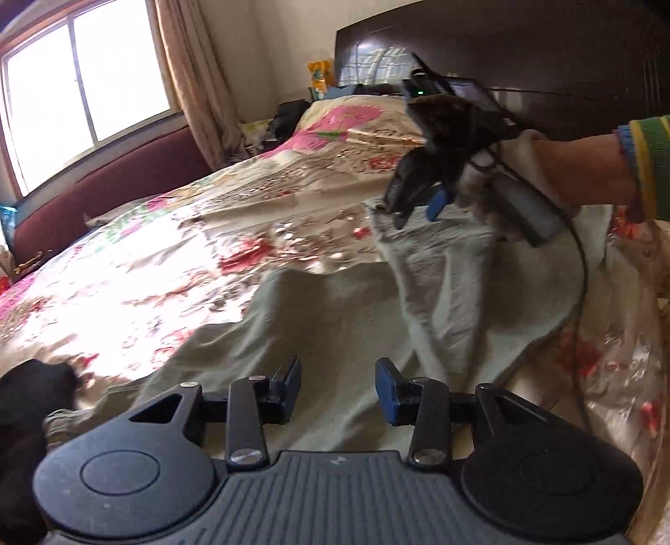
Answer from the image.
Find a floral bedspread. Give the pixel, then the depth in cm.
[176, 251], 50 centimeters

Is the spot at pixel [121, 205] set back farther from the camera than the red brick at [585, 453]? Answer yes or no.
I don't see any red brick in this image.

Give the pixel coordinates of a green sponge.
I can't see the green sponge here.

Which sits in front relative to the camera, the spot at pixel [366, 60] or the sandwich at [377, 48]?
There isn't a sandwich in this view.

